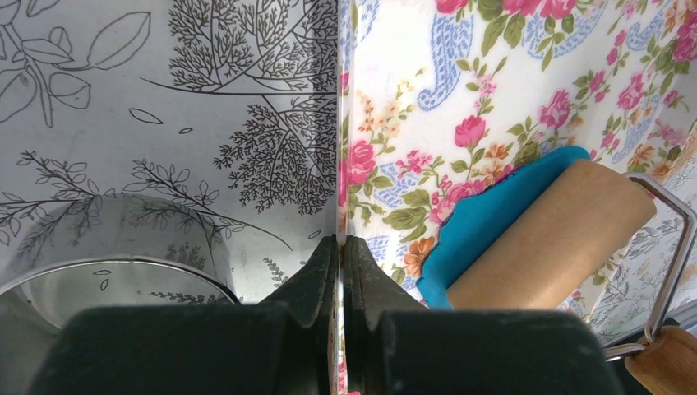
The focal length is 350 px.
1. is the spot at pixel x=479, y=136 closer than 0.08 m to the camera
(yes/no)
No.
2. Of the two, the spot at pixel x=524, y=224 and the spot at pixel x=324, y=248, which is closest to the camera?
The spot at pixel x=324, y=248 is closer to the camera.
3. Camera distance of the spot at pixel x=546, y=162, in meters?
The spot at pixel x=546, y=162 sits about 0.175 m away.
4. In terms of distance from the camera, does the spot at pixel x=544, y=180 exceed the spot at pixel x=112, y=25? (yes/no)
Yes.
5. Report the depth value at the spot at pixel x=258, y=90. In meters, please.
Its depth is about 0.112 m.
